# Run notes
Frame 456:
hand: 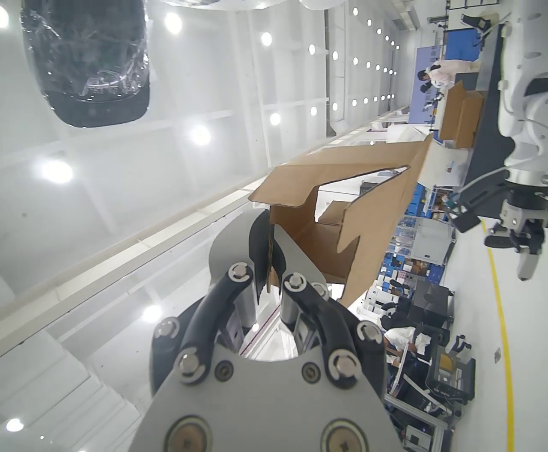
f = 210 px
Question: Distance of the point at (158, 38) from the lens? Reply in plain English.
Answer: 3.63 metres, roughly.

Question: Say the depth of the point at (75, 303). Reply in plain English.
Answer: Its depth is about 3.45 metres.

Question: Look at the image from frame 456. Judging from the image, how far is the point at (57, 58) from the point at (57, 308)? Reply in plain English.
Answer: Looks like 4.81 metres.

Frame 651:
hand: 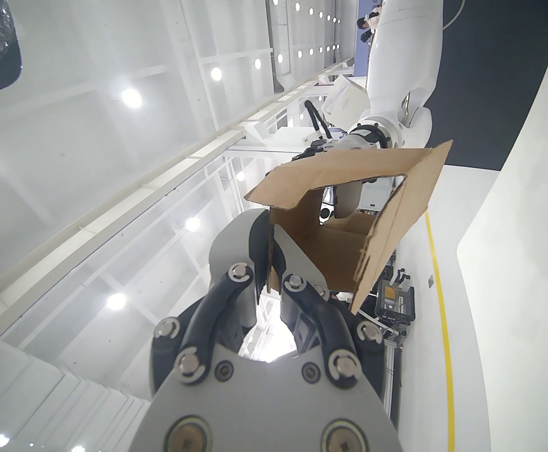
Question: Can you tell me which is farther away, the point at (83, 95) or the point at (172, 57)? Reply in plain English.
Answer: My answer is the point at (172, 57).

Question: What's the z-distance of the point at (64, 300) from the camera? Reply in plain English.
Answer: The depth is 3.73 metres.

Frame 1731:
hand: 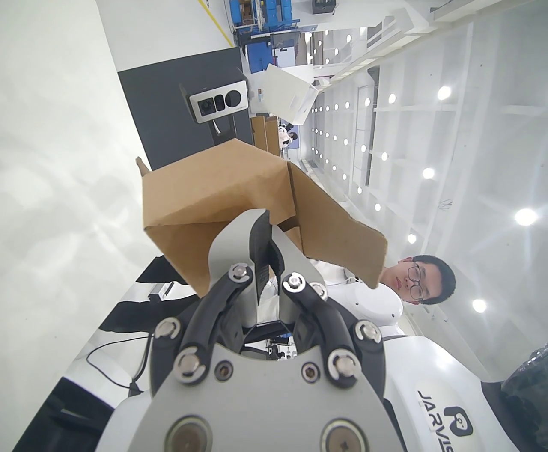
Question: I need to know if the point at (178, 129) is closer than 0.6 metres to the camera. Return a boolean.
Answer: False

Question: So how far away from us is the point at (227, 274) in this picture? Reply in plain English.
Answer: It's roughly 0.09 metres from the lens.

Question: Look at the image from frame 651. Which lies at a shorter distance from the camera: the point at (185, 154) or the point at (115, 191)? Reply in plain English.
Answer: The point at (115, 191), it seems.

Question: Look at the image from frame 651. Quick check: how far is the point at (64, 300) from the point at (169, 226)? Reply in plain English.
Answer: Straight line: 2.75 metres.

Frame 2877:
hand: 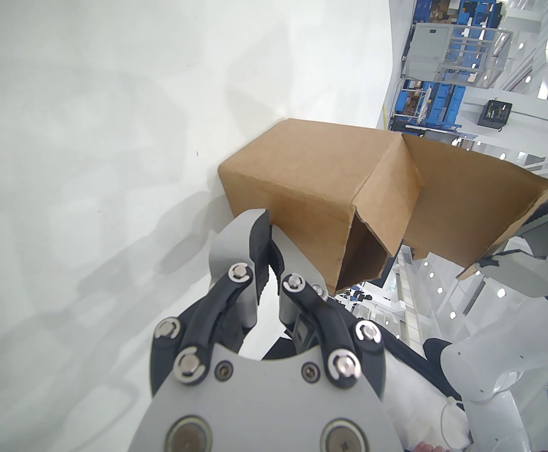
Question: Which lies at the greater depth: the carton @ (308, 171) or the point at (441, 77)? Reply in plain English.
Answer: Looks like the point at (441, 77).

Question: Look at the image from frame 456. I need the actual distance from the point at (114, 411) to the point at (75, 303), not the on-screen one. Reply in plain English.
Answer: It comes to 2.76 metres.

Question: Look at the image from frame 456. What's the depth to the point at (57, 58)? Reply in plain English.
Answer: 0.21 metres or so.

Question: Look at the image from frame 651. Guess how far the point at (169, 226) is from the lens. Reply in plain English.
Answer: Its depth is about 5.72 metres.

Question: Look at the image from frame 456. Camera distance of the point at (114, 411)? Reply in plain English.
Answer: Around 4.10 metres.

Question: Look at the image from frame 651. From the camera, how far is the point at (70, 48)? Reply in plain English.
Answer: Depth: 3.14 metres.

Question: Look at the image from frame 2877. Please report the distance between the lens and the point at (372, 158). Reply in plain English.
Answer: Around 0.11 metres.

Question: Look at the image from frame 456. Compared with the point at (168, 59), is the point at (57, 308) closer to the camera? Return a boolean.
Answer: True

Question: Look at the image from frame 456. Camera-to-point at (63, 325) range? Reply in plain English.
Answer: Approximately 3.55 metres.

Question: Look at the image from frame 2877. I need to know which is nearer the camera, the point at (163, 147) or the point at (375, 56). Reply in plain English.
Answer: It's the point at (163, 147).

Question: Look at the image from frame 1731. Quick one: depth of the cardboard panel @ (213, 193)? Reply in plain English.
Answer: Somewhere near 0.12 metres.

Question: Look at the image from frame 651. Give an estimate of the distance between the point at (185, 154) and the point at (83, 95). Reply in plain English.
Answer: Around 2.58 metres.

